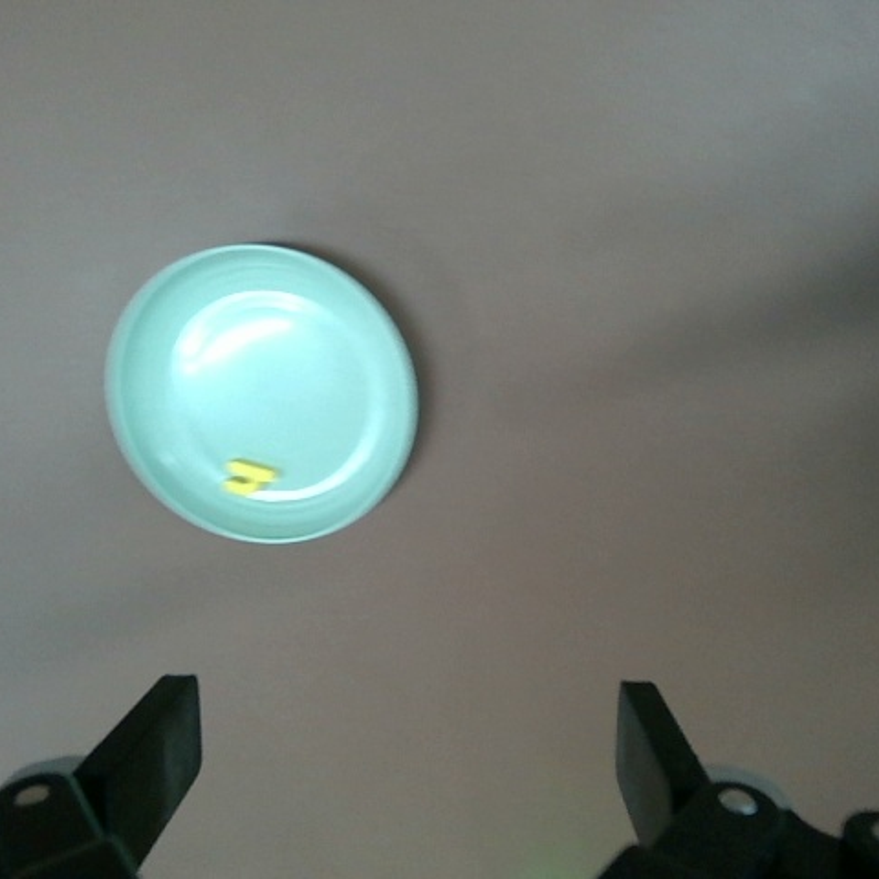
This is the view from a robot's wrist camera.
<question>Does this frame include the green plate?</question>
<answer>yes</answer>
